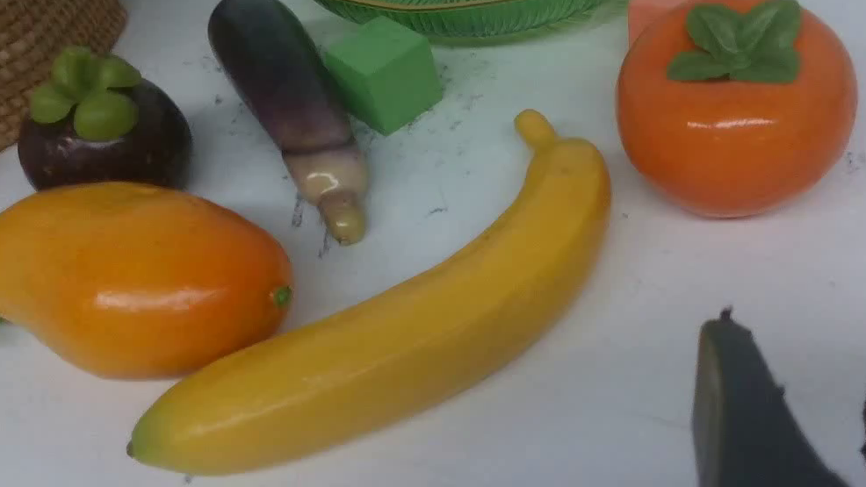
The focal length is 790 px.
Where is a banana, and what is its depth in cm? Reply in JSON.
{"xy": [397, 330], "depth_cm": 23.0}
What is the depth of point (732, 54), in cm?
26.5
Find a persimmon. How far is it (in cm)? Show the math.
Position in the image: (734, 110)
Edge pixels: (618, 82), (853, 124)
Size in the image = sqrt((853 - 618)**2 + (124 - 82)**2) = 239 px
Real size ~ 7.9 cm
Distance = focal length * real size / size in the image = 790 * 7.9 / 239 = 26.1 cm
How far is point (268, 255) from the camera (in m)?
0.262
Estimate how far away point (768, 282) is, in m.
0.272
